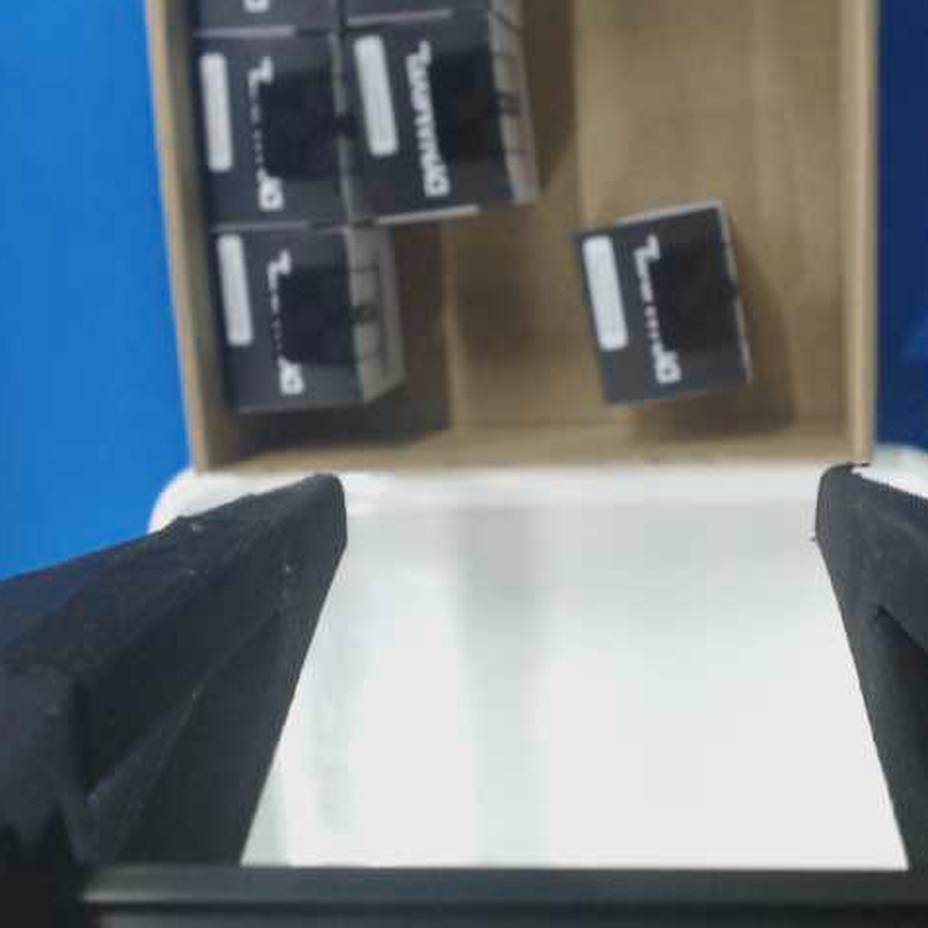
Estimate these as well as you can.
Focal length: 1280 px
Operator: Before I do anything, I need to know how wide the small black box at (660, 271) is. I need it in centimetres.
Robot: 4.6 cm
